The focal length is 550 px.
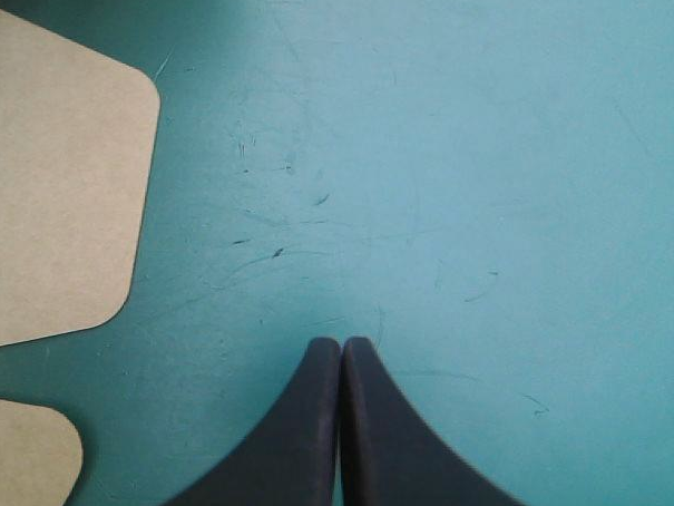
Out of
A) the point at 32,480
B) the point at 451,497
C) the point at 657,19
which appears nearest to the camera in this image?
the point at 451,497

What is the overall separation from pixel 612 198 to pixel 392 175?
109 mm

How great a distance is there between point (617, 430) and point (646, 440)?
0.014m

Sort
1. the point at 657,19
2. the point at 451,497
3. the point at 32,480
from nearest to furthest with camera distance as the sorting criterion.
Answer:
the point at 451,497 → the point at 32,480 → the point at 657,19

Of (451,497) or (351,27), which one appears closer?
(451,497)

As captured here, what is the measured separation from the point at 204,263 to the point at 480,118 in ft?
0.504

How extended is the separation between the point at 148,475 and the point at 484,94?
9.34 inches

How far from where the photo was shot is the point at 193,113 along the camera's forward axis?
267 mm

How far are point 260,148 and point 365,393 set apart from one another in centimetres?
19.3

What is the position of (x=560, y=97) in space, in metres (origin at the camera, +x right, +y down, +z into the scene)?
(0.114, -0.079, 0.280)

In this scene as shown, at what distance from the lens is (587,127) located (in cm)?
27.9

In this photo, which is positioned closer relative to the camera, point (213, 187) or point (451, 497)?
point (451, 497)

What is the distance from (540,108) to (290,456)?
252 mm

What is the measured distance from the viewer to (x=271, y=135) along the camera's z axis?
0.878 ft

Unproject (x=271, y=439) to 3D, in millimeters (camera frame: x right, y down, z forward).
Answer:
(-9, 27, 80)

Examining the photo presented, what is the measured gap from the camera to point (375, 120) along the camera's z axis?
27.2 cm

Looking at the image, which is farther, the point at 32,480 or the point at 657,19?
the point at 657,19

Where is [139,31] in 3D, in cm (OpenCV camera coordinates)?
(-9.8, -11.0, 27.1)

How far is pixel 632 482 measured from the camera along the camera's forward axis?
253 millimetres

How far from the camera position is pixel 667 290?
0.268 metres

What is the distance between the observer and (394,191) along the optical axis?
0.877ft

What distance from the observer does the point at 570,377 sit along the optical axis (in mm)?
259

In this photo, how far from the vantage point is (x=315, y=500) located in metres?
0.065
